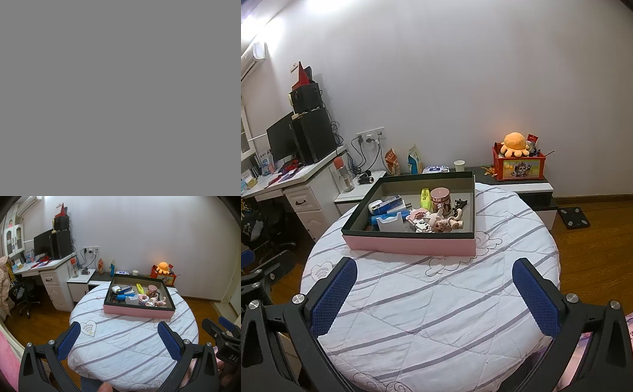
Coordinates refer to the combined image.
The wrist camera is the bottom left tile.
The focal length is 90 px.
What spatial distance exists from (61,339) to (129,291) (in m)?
0.39

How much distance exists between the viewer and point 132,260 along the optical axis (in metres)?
1.24

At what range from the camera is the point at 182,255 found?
3.534 feet

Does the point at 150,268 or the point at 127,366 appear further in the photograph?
the point at 150,268

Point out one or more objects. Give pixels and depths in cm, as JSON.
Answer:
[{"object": "round table", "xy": [120, 354], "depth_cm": 23.2}, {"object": "yellow highlighter", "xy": [140, 288], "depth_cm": 47.3}, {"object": "white earbud case", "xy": [115, 289], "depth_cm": 42.5}, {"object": "pink cylindrical tin", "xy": [151, 290], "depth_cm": 40.7}, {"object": "white tape dispenser", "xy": [132, 300], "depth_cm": 35.4}]

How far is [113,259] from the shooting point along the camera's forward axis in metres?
1.18

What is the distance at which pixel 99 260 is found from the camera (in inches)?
49.97

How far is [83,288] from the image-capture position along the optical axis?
3.707 feet

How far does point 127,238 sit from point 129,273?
52.4cm

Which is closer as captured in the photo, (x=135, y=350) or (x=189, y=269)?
(x=135, y=350)

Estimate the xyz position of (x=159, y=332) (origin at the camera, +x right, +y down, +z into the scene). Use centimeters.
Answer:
(5.0, 4.5, 9.7)

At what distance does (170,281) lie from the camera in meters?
1.13

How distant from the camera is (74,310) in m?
0.36

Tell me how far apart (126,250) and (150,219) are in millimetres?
576

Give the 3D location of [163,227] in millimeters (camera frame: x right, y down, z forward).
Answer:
(598, -907, 883)

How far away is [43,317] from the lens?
109.3 cm

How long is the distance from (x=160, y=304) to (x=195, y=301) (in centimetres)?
191.5
